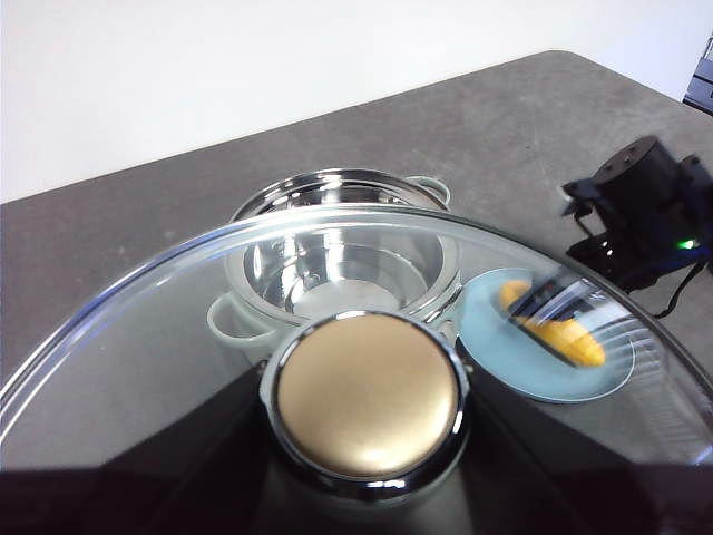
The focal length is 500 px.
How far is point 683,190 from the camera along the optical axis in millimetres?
410

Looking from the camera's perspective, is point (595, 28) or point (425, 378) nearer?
point (425, 378)

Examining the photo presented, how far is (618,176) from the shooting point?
427mm

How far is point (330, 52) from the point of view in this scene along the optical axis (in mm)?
892

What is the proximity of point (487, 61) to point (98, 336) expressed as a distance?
1074 millimetres

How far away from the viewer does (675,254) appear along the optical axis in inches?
16.93

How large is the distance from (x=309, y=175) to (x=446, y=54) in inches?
23.34

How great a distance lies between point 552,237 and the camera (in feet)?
2.294

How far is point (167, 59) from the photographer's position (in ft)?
2.515

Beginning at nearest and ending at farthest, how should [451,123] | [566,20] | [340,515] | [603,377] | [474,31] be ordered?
[340,515] < [603,377] < [451,123] < [474,31] < [566,20]

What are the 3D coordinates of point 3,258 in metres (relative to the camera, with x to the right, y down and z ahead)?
(-0.497, -0.014, 0.699)

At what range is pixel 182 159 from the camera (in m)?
0.864

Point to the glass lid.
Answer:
[168, 323]

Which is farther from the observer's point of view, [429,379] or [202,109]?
[202,109]

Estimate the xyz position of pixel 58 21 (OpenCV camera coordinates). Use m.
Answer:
(-0.404, -0.326, 0.667)

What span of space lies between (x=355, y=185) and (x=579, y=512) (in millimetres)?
528

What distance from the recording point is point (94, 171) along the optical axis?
81.9 centimetres

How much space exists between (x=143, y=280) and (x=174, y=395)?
35.6 centimetres
